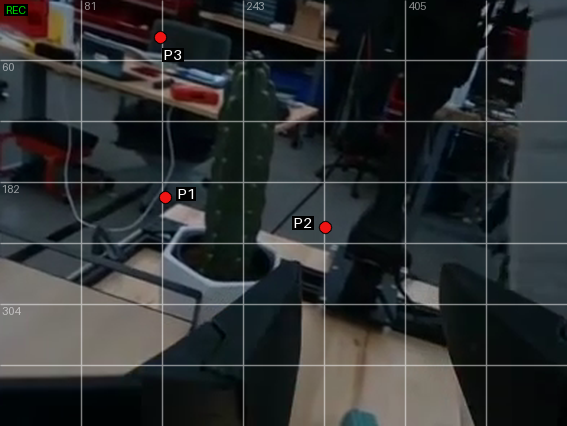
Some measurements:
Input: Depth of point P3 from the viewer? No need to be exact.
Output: 11 feet
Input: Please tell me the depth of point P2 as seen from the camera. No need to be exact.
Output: 11 feet
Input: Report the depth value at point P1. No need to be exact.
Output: 10 feet
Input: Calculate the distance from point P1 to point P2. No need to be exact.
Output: 4 feet
